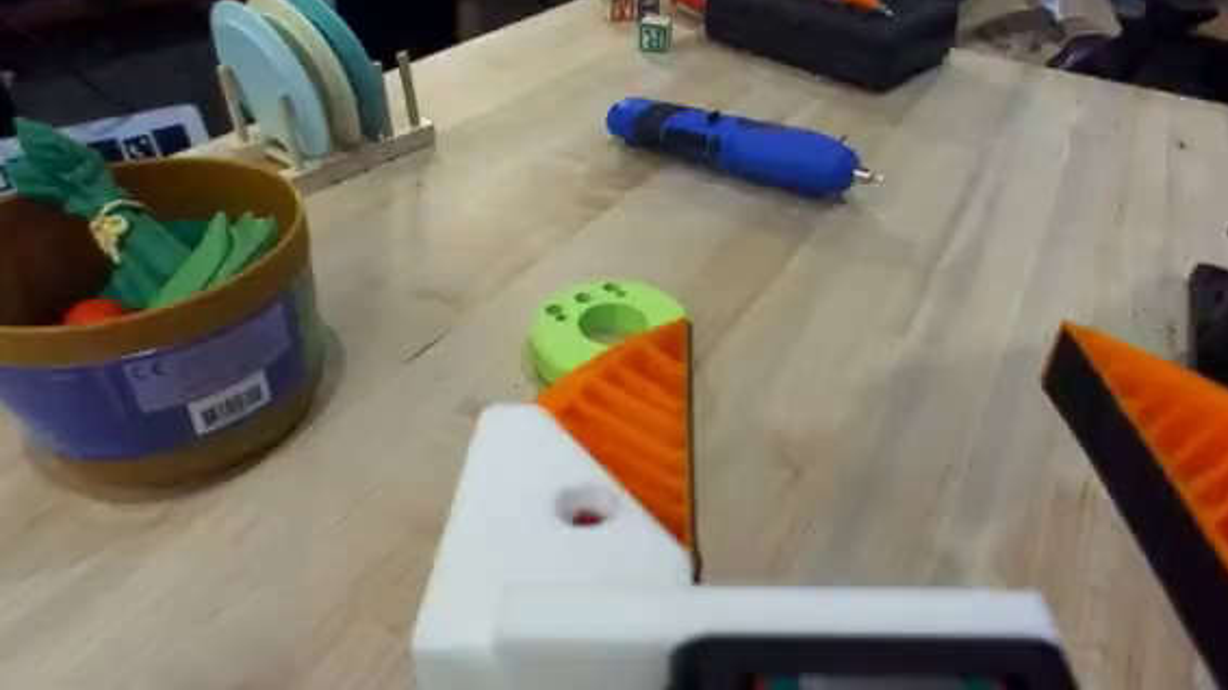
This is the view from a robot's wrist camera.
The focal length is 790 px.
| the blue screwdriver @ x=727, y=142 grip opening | 4.5 centimetres |
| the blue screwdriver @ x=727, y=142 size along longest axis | 21.8 centimetres |
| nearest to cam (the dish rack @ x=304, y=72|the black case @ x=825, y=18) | the dish rack |
